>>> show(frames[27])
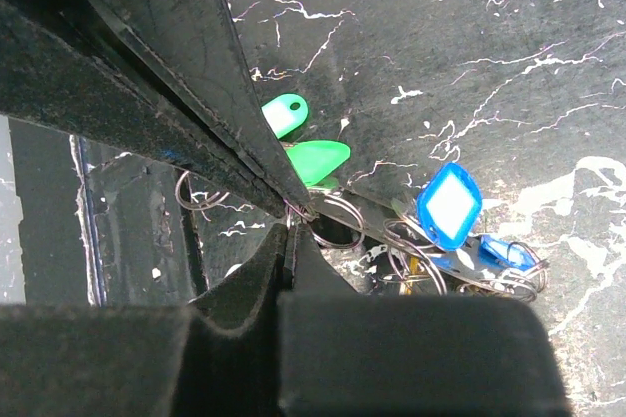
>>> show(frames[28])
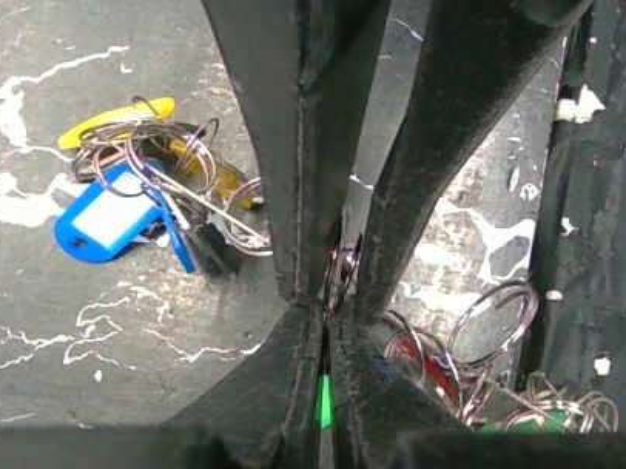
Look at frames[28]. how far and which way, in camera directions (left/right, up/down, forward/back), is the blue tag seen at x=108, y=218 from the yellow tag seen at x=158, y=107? 13 mm left, 39 mm down, 12 mm back.
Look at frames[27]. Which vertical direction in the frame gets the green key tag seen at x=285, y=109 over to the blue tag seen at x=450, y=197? Down.
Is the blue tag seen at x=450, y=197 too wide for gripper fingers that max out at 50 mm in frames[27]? No.
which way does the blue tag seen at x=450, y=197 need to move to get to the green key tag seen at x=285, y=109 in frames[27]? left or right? Left.
